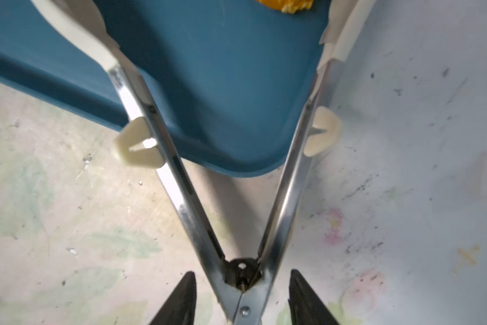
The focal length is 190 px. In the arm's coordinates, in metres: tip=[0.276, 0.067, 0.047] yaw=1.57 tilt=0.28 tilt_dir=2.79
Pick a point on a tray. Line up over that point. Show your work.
Tray: pixel (228, 56)
Spot straight below the gripper: (237, 281)
Offset right in the image ≈ -0.001 m
Offset up in the image ≈ 0.105 m
Image right, in the arm's axes = (cos(yaw), sin(yaw)) = (cos(1.57), sin(1.57)) = (0.001, 1.000)
Image up, in the arm's axes = (-sin(yaw), cos(yaw)) = (-1.000, 0.001)
Move = offset right × image right + offset up × image up = -0.001 × (0.001, 1.000) + 0.105 × (-1.000, 0.001) = (-0.105, -0.001) m
New position = tip + move = (0.276, 0.067) + (-0.105, -0.001) = (0.171, 0.066) m
Length of the move = √((-0.105)² + (-0.001)²) = 0.105 m
Lined up before moving (within 0.02 m)? 0.105 ≥ 0.02, so no
